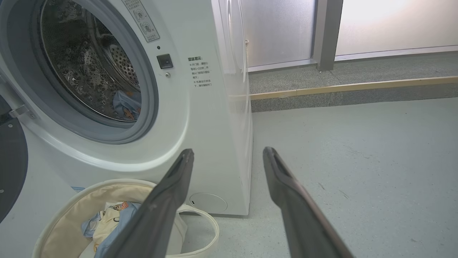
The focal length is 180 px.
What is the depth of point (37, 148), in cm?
47.2
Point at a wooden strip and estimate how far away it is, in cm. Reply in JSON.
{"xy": [267, 95], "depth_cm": 99.0}
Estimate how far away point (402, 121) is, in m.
0.797
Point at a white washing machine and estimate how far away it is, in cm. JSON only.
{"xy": [120, 118], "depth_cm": 49.9}
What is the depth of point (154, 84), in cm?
32.3
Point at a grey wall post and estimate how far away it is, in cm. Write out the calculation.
Position in the image: (328, 14)
Edge pixels: (314, 34), (338, 36)
Span in pixels = √((338 − 314)² + (36 − 34)²) = 24 px
Actual span ≈ 13.6 cm
Depth = focal length × actual span / span in pixels = 180 × 13.6 / 24 = 102.0 cm
